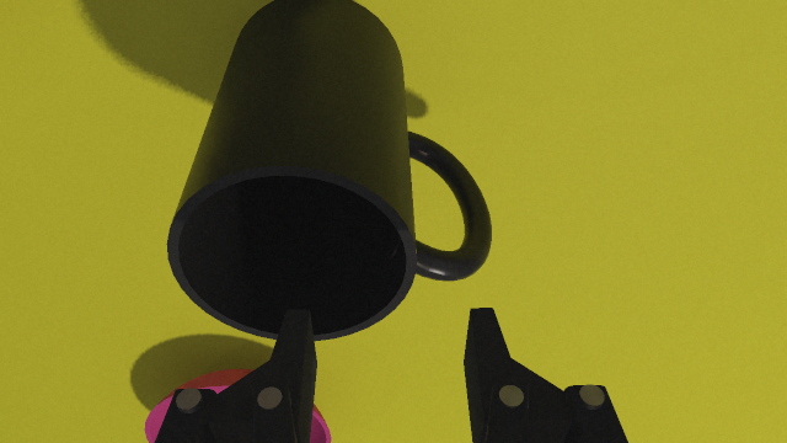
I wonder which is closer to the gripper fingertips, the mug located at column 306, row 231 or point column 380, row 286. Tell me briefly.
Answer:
closer: point column 380, row 286
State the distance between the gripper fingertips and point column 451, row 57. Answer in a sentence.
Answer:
Distance is 14.6 centimetres.
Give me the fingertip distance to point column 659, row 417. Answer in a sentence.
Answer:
I estimate 36.5 centimetres.
